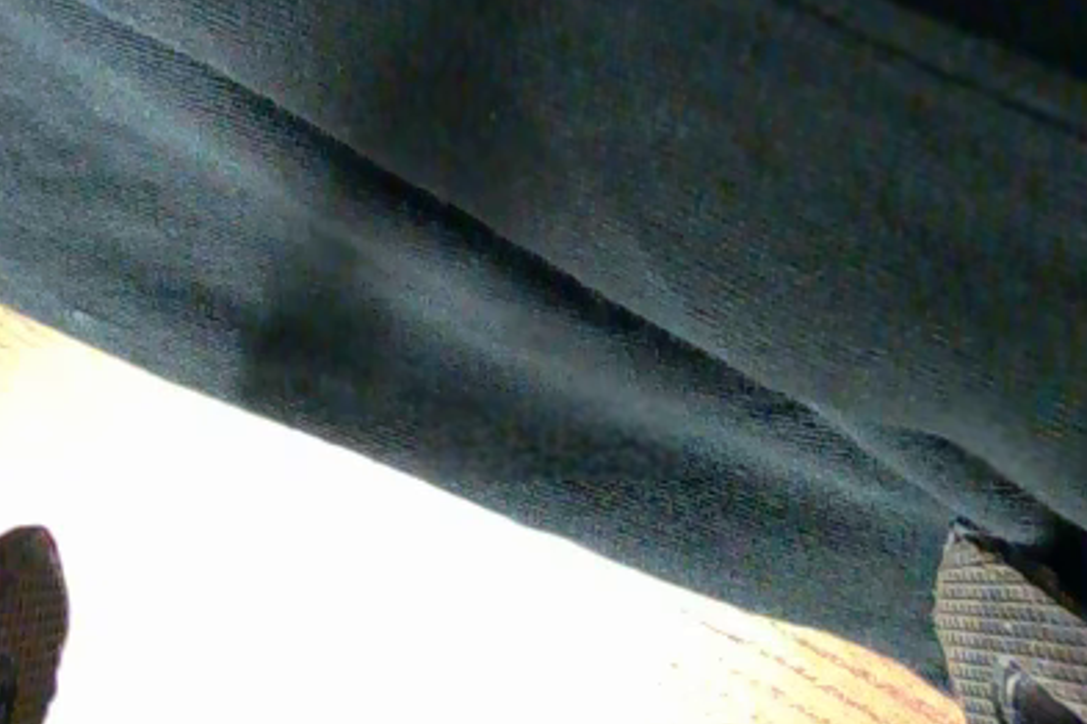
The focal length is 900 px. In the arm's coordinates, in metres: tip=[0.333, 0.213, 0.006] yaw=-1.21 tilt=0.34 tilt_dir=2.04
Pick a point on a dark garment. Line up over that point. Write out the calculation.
Dark garment: pixel (773, 200)
Going straight down, the gripper lands at: (564, 453)
Gap right in the picture ~ 0.021 m
Gap up in the picture ~ 0.041 m
Picture right, in the arm's axes = (cos(yaw), sin(yaw)) = (cos(-1.21), sin(-1.21)) = (0.353, -0.936)
Picture up, in the arm's axes = (-sin(yaw), cos(yaw)) = (0.936, 0.353)
Move = gap right * picture right + gap up * picture up = 0.021 * (0.353, -0.936) + 0.041 * (0.936, 0.353) = (0.046, -0.005) m
New position = tip + move = (0.333, 0.213) + (0.046, -0.005) = (0.379, 0.208) m
Length of the move = sqrt(0.046**2 + (-0.005)**2) = 0.046 m
Already lined up (within 0.02 m)? 0.046 >= 0.02, so no
